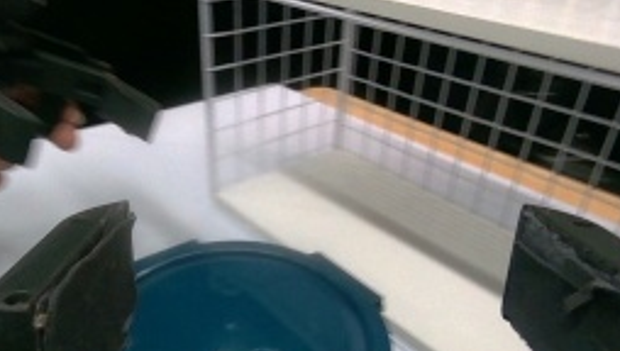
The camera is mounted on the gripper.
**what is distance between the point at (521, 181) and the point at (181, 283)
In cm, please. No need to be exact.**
39

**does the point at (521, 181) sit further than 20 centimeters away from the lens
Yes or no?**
Yes

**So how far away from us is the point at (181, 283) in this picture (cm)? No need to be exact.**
27

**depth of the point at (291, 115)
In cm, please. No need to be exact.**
67

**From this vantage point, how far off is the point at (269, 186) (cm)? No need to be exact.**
48

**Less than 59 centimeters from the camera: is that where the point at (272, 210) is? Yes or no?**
Yes

